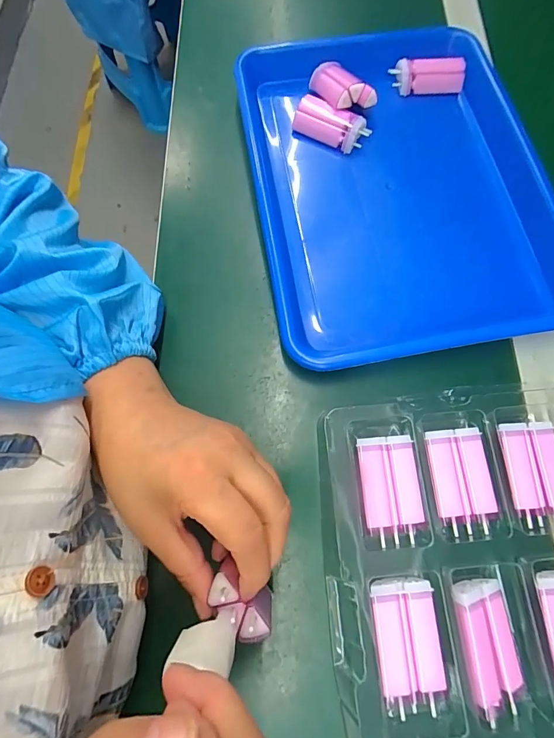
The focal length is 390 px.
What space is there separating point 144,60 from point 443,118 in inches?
46.73

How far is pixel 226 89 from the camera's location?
2.358 feet

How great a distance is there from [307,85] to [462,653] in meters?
0.492

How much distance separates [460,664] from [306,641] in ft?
0.309

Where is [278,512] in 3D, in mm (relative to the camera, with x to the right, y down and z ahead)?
(1, 78, 216)

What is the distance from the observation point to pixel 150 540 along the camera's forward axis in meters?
0.220

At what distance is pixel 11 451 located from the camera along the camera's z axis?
18.3 cm

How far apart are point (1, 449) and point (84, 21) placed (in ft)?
4.933

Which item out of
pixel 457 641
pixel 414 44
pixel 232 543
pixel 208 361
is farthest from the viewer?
pixel 414 44

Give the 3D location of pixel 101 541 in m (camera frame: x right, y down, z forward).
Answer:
(-0.099, 0.097, 0.228)

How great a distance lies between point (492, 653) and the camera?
0.240m

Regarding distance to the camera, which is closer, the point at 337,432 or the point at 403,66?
the point at 337,432

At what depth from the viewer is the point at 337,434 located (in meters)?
0.270

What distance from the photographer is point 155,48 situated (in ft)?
3.693

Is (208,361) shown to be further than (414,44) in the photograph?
No

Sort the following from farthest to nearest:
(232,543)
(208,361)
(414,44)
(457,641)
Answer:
(414,44), (208,361), (457,641), (232,543)

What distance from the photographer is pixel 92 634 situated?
0.210 meters

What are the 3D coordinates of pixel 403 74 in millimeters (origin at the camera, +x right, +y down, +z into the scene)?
(128, -299, 369)

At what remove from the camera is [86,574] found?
0.212 metres

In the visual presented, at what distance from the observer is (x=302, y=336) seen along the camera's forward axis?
305mm

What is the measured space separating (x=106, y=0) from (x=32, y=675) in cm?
146.5

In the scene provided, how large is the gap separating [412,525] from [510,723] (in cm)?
11.7

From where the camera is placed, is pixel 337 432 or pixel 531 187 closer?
pixel 337 432
